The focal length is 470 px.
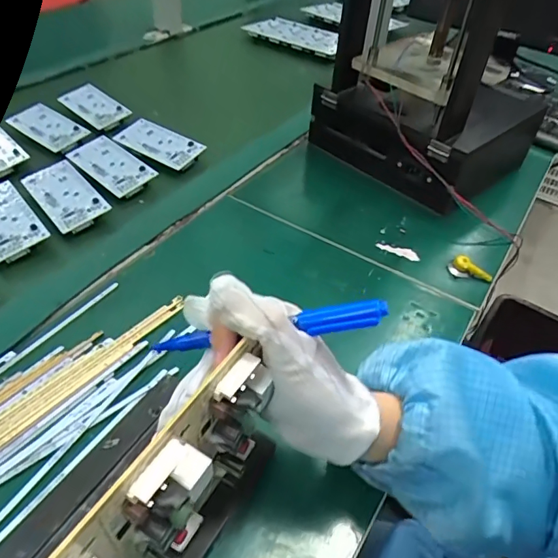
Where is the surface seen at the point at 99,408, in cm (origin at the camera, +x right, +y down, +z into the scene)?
(-13.1, 9.4, 33.9)

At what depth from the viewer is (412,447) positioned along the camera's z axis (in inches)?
10.25

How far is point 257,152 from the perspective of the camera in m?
0.60

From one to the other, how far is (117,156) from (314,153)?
24.2 centimetres

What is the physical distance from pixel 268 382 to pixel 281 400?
0.54 inches

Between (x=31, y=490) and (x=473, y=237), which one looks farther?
(x=473, y=237)

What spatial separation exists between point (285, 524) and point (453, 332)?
225 mm

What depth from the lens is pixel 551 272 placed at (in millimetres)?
1774

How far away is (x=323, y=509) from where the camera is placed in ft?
1.00

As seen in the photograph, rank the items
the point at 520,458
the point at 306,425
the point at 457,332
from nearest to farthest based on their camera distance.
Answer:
the point at 306,425, the point at 520,458, the point at 457,332

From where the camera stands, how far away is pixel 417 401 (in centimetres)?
26.5

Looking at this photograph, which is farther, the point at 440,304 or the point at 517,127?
the point at 517,127

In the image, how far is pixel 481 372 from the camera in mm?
288

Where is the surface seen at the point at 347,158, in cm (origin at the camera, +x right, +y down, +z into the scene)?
(8.5, -15.0, 58.0)

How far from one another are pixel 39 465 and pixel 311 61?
69.2cm

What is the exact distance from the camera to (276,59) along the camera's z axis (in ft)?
2.62

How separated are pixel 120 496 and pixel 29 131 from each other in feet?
1.71

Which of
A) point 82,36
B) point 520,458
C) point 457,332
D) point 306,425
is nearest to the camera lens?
point 306,425

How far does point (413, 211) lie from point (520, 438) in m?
0.31

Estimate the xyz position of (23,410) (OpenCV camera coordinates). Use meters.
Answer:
(-0.181, 0.093, 0.329)

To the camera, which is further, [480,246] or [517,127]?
[517,127]

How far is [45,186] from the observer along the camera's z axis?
1.612ft

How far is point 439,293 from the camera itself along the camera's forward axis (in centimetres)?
45.4
